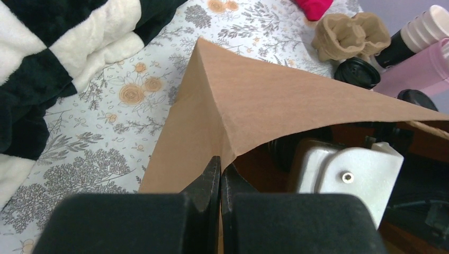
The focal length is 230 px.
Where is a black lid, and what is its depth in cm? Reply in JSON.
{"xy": [356, 72], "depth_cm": 54.4}
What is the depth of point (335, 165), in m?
0.110
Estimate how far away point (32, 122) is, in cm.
30.0
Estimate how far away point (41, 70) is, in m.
0.261
